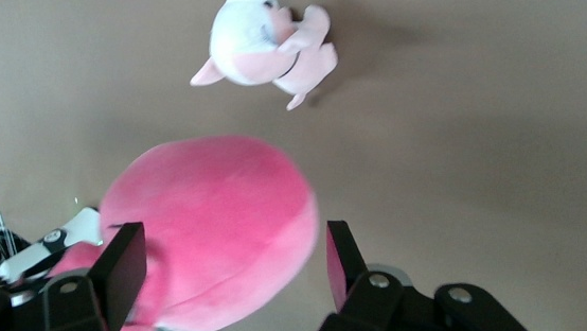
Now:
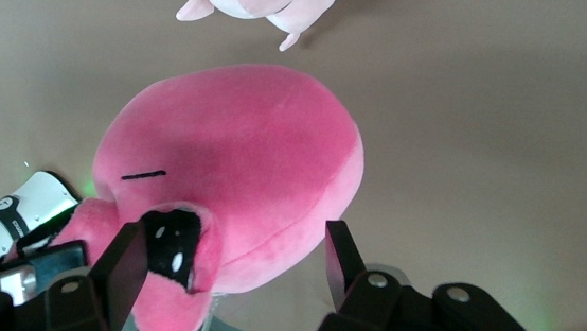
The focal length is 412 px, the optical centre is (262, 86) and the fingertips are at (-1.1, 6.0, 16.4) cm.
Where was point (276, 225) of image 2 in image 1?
[216, 277]
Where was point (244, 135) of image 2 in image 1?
[198, 199]
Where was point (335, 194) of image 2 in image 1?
[275, 255]
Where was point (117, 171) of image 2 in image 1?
[107, 220]
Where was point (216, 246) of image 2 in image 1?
[158, 289]
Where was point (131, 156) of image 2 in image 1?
[118, 209]
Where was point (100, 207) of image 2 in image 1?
[87, 248]
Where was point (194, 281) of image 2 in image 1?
[136, 316]
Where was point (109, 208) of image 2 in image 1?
[95, 249]
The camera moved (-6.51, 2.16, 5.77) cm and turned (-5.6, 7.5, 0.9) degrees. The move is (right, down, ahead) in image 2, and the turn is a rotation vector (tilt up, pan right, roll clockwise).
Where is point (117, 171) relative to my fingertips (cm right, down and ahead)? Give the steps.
Match in image 1: (107, 220)
Lens distortion: small
Without the rotation = (107, 220) rotated by (5.6, -7.5, -0.9) degrees = (49, 186)
Disparity in x = 49 - 117 = -68 px
Pixels from centre = 49 - 262 = -213 px
Depth = (focal length * move right - pixels from centre * move ahead) / disparity = (412 * (-6.51) - (-213) * 5.77) / (-68) = (-2682.12 - (-1229.01)) / (-68) = -1453.11 / (-68) = 21.4 cm
Right of the camera = (x - centre x) * depth / focal length = (117 - 262) * 21.4 / 412 = -7.5 cm
Down from the camera = (y - centre y) * depth / focal length = (171 - 86) * 21.4 / 412 = 4.4 cm
Offset = (right, down, depth) - fingertips = (-7.5, 4.4, 21.4) - (-1.1, 6.0, 16.4) = (-6.4, -1.6, 5.0) cm
Between the fingers? no
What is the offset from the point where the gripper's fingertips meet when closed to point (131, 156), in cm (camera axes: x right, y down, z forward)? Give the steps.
Match in image 1: (118, 209)
Lens distortion: small
Without the rotation = (118, 209) rotated by (5.6, -7.5, -0.9) degrees = (60, 174)
Disparity in x = 60 - 131 = -71 px
Pixels from centre = 60 - 262 = -202 px
Depth = (focal length * move right - pixels from centre * move ahead) / disparity = (412 * (-6.51) - (-202) * 5.77) / (-71) = (-2682.12 - (-1165.54)) / (-71) = -1516.58 / (-71) = 21.4 cm
Right of the camera = (x - centre x) * depth / focal length = (131 - 262) * 21.4 / 412 = -6.8 cm
Down from the camera = (y - centre y) * depth / focal length = (156 - 86) * 21.4 / 412 = 3.6 cm
Offset = (right, down, depth) - fingertips = (-6.8, 3.6, 21.4) - (-1.1, 6.0, 16.4) = (-5.7, -2.4, 5.0) cm
Between the fingers? no
